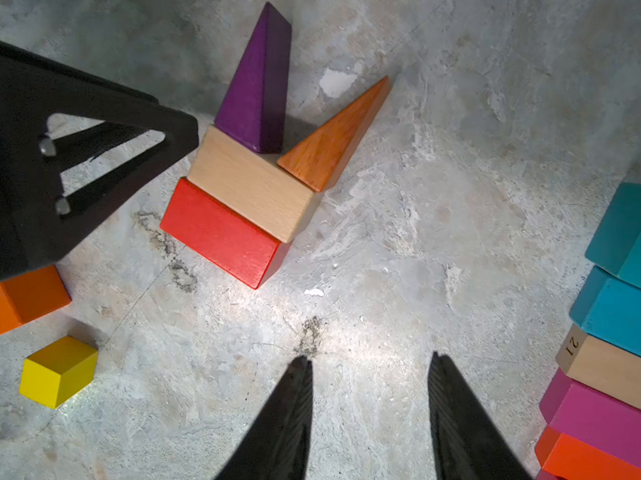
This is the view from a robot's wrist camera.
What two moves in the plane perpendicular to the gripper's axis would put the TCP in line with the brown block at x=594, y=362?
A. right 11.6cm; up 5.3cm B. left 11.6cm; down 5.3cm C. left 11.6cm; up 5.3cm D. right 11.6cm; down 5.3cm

D.

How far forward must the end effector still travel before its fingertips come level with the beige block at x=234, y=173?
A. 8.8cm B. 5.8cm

A.

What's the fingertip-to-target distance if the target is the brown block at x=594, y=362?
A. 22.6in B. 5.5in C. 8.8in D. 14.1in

B.

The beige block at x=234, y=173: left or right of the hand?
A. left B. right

A.

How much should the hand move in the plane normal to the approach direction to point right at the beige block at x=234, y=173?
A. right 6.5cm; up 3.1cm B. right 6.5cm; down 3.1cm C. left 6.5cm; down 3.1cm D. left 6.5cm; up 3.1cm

D.

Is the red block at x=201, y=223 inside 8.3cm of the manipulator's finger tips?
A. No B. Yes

A.

